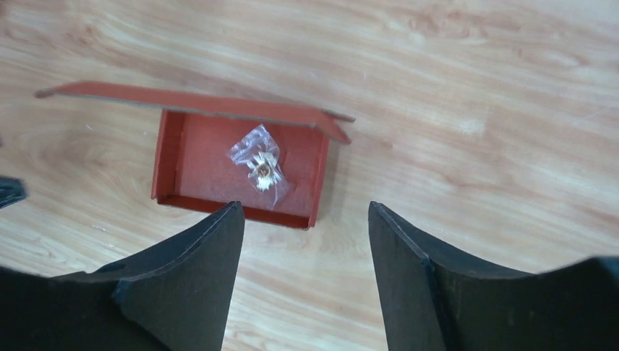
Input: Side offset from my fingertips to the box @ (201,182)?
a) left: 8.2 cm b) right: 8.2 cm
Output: a)
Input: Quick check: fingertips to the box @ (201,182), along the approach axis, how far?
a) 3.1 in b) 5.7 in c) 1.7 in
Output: a)
